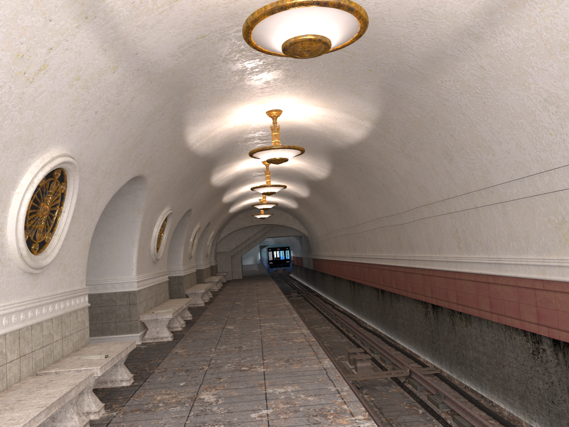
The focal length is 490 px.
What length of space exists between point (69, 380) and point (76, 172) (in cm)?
207

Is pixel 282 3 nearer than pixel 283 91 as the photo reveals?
Yes

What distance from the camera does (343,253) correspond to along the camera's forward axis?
18.7 metres

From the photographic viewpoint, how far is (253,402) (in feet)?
16.5

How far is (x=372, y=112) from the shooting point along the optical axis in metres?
7.86

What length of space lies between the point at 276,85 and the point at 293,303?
1822cm

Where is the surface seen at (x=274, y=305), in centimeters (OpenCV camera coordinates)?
(-29, 259, 1388)

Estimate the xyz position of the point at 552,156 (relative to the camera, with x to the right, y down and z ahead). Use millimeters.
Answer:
(2790, -593, 5127)

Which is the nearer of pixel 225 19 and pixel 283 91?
pixel 225 19

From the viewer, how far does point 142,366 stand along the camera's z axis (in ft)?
23.3

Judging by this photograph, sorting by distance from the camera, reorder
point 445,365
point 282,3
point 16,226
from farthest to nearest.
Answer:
point 445,365
point 16,226
point 282,3

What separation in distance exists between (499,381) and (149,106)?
627 cm

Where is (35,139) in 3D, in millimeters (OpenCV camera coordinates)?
(-2146, -634, 4243)

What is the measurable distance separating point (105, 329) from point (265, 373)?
4.12 meters

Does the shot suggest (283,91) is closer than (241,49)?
No

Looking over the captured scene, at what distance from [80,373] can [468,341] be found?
20.4 feet

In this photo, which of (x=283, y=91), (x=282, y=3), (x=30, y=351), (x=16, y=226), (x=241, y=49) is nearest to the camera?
(x=282, y=3)

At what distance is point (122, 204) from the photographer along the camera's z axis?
28.6 ft

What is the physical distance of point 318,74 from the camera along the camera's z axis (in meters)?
6.97

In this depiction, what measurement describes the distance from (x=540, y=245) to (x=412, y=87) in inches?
98.3

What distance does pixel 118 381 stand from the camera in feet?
19.8

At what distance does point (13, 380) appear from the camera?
4.35 meters

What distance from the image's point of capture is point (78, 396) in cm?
448
